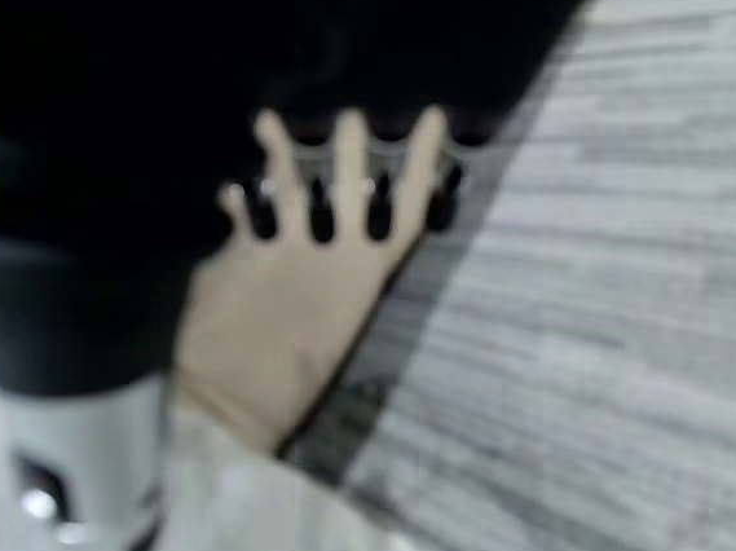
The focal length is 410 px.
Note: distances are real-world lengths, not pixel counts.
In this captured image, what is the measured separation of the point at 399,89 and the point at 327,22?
17 millimetres

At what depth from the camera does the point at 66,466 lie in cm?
8.2

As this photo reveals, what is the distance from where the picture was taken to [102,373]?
7.7 cm

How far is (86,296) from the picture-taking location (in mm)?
67

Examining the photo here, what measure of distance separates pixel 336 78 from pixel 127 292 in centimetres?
5.1

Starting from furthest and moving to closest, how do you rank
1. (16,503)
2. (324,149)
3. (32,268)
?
(16,503), (324,149), (32,268)

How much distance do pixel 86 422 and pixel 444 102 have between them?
93mm

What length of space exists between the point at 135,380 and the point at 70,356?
13 mm

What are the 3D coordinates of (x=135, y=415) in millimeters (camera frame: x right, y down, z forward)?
(-50, 30, 84)

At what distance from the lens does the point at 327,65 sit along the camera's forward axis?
6.7cm

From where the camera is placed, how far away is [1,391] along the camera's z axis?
7.5cm

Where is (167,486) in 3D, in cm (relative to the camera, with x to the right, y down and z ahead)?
(-9.8, 10.4, 19.3)

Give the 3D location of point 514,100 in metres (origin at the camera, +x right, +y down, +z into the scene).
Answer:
(0.027, -0.032, 0.079)

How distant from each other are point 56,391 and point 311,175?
0.087 metres

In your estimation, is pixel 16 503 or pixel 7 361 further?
pixel 16 503

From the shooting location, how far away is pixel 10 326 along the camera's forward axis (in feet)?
0.221

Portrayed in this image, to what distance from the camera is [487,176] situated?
640mm

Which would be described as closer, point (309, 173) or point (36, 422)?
point (36, 422)

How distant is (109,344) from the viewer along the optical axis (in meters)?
0.075

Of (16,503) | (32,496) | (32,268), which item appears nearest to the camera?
(32,268)

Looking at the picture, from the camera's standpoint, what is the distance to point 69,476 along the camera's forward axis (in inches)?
3.25
